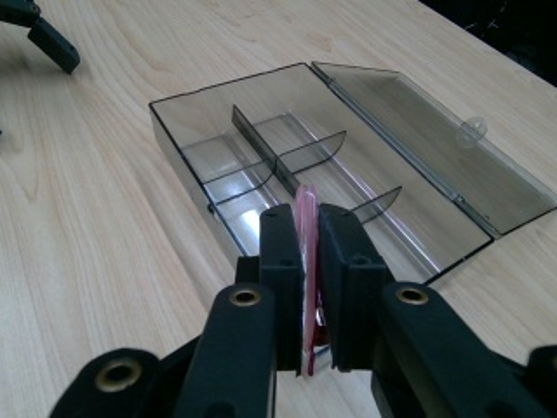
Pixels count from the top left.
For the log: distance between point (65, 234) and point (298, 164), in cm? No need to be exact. 16
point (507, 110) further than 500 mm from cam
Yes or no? No.
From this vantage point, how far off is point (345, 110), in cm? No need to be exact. 26
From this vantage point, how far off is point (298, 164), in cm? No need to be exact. 27
